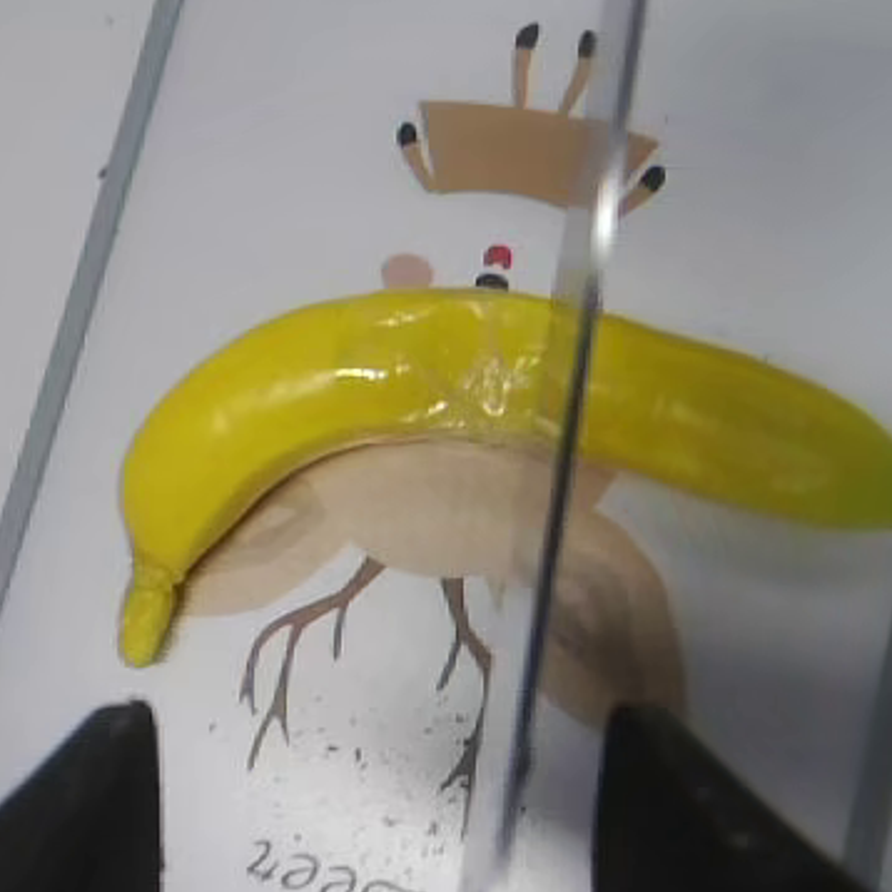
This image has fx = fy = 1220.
The in-plane displacement between the gripper axis and the blade amounts to 0.053 m right and 0.025 m up.
The left/right displacement of the banana relative to the tool tip is 0.005 m right.
The distance from the camera to the banana is 0.275 m.
To be level with the blade, the gripper must still advance 0.194 m.
